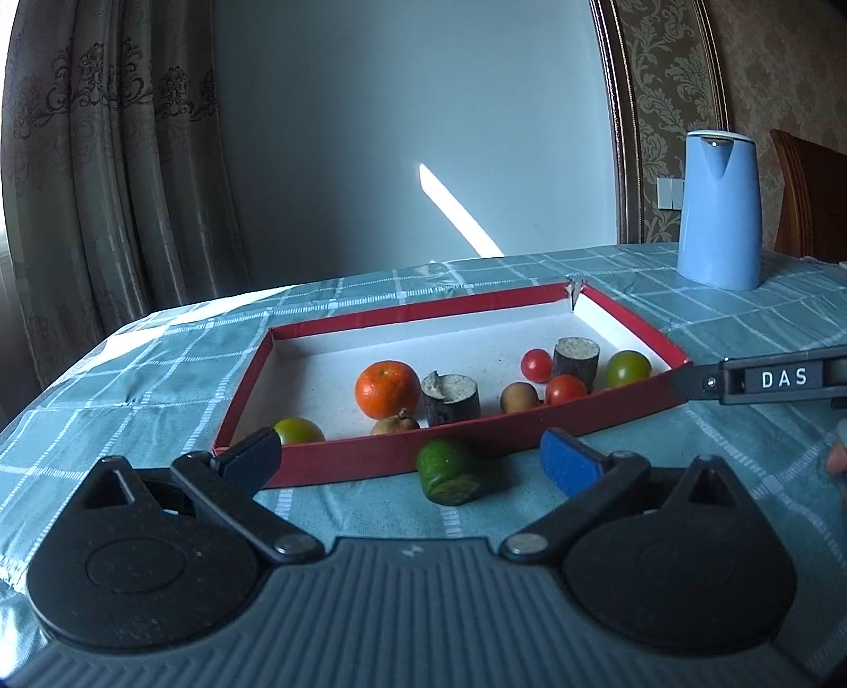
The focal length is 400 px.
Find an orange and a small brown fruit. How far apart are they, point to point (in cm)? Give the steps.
Orange: pixel (386, 385), depth ≈ 25.5 cm
Small brown fruit: pixel (519, 397), depth ≈ 24.0 cm
Offset in the image plane ≈ 8.4 cm
Depth offset = 25.5 - 24.0 = 1.5 cm
Distance = √(offset in the image plane² + depth offset²) = √(8.4² + 1.5²) = 8.5 cm
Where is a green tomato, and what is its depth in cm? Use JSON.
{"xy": [628, 366], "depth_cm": 24.4}
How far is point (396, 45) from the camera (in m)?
0.964
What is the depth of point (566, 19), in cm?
83.1
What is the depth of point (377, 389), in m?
0.254
